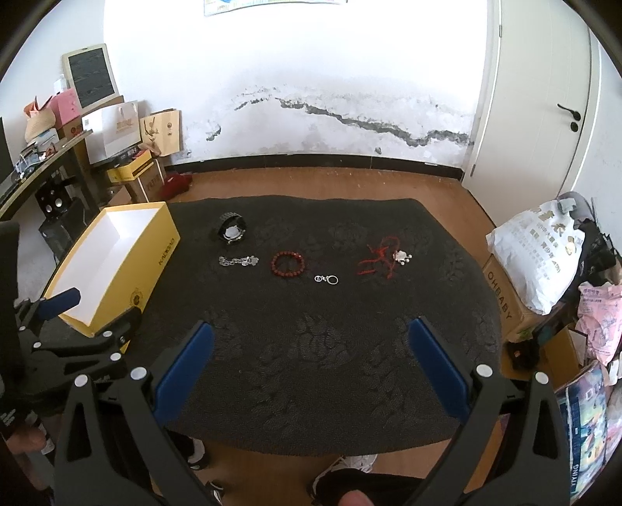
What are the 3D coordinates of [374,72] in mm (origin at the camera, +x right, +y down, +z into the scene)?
(405, -1187, 1170)

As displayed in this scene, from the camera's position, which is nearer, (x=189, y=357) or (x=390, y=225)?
(x=189, y=357)

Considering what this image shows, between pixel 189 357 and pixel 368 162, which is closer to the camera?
pixel 189 357

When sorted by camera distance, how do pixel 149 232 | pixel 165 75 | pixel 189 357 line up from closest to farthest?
pixel 189 357 → pixel 149 232 → pixel 165 75

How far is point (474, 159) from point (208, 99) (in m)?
1.995

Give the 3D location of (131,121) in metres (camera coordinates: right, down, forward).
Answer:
(-1.234, -0.913, 1.072)

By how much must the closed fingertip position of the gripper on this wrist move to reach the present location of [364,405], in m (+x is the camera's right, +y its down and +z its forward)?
(0.071, 0.170, 0.146)

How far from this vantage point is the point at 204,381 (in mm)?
293

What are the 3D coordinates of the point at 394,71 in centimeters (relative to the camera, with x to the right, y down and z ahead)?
(53.6, -120.7, 114.6)

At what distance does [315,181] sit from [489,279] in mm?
1203

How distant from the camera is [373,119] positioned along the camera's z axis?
1420mm

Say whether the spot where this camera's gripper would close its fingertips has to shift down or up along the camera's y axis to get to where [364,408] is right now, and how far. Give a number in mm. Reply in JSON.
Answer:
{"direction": "down", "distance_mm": 173}

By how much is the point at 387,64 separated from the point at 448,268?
1445 mm

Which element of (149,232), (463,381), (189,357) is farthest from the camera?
(149,232)

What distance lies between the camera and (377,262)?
458 mm

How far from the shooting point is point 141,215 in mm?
453

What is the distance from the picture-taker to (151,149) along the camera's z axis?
1.215m

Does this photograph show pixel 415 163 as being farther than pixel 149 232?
Yes

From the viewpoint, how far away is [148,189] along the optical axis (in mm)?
1314

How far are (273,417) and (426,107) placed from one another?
1846mm

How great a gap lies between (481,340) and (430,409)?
16.2 cm

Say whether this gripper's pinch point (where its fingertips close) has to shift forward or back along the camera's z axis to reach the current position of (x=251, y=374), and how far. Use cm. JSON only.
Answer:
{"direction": "forward", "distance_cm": 17.9}

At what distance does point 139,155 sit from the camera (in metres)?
1.133

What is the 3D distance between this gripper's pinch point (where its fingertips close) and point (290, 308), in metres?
0.267

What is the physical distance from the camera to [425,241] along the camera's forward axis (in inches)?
19.75

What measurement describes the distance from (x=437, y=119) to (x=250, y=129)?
135.8cm

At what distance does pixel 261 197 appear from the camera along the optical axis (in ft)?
2.030
